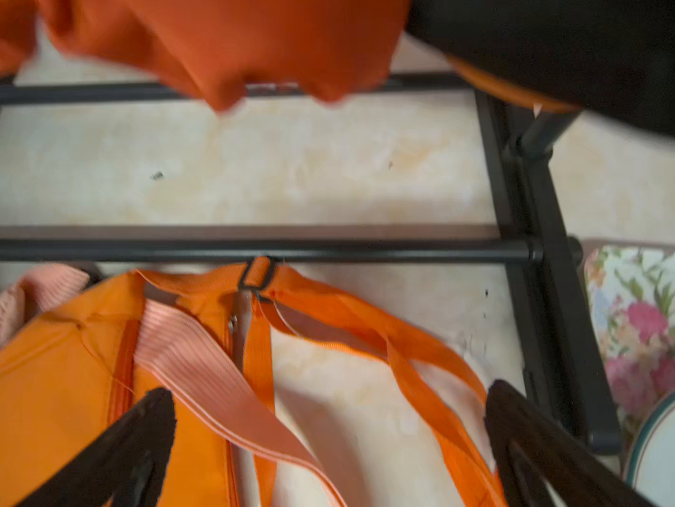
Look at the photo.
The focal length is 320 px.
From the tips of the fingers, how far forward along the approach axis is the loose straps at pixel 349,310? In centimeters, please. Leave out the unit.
12.0
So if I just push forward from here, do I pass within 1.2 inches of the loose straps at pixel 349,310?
No
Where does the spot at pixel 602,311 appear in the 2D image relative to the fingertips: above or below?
Above
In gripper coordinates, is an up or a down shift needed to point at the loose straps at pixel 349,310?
down
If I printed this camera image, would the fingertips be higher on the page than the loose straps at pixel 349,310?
No
